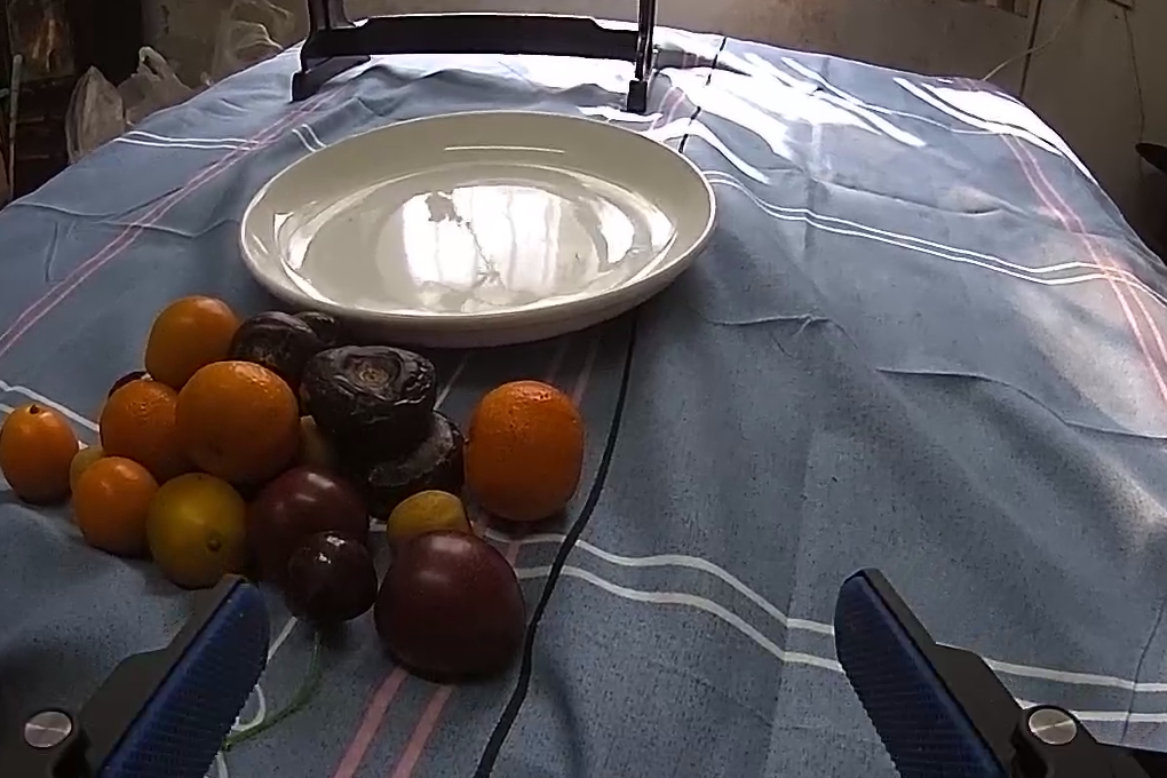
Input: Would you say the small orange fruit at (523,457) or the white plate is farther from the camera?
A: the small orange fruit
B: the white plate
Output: B
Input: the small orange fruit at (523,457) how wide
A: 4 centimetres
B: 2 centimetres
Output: A
